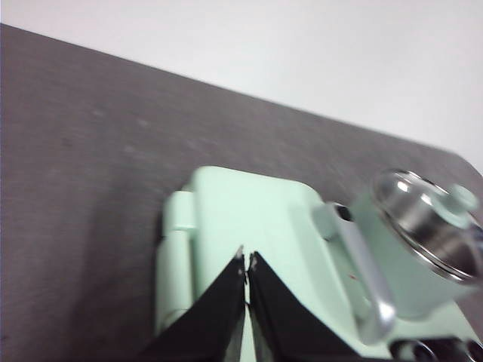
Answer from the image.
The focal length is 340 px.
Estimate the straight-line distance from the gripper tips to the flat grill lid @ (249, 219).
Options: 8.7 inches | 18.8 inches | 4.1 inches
8.7 inches

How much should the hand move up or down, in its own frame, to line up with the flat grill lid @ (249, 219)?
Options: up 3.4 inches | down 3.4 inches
down 3.4 inches

